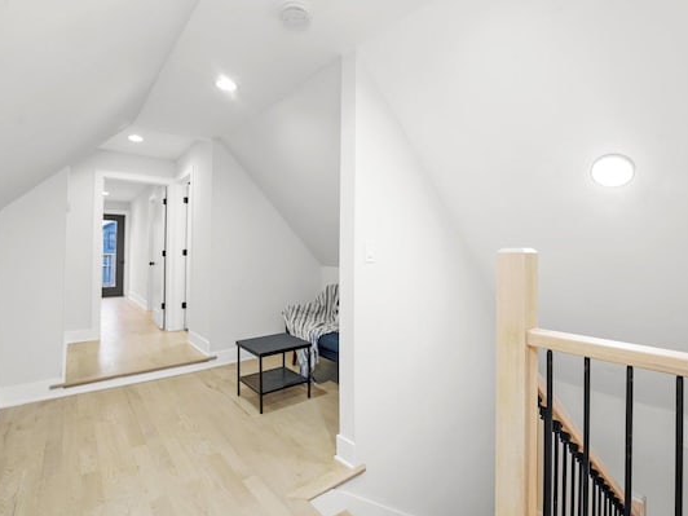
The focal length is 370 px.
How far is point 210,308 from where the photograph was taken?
150 inches

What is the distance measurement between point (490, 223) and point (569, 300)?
2.58 feet

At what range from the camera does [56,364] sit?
3094mm

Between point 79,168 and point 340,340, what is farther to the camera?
point 79,168

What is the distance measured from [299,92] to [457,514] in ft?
10.9

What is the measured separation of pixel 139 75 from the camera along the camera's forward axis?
86.9 inches

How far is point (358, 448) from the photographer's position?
201 cm

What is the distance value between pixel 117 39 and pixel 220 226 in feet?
7.76

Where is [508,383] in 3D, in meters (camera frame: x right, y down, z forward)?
(0.42, 0.32, 0.92)

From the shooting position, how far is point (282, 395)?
121 inches

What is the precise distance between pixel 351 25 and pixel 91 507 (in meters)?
2.64

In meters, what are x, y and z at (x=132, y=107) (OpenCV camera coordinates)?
(-1.59, -1.14, 2.88)

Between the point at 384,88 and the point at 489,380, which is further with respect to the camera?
the point at 489,380

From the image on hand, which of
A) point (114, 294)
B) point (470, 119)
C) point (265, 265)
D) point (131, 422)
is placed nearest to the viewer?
point (470, 119)

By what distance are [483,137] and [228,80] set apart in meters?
1.74

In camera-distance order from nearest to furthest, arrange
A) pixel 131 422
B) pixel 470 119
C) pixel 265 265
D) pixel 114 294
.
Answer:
pixel 470 119 → pixel 131 422 → pixel 265 265 → pixel 114 294

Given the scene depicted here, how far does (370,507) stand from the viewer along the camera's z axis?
2.04 meters

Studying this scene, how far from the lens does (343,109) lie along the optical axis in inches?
83.0

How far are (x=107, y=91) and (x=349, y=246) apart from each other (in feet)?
5.12

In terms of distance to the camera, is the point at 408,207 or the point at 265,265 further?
the point at 265,265

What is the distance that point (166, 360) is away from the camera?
12.1ft

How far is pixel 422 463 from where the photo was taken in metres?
2.39

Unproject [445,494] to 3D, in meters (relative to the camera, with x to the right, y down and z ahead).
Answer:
(0.74, 1.70, 2.61)
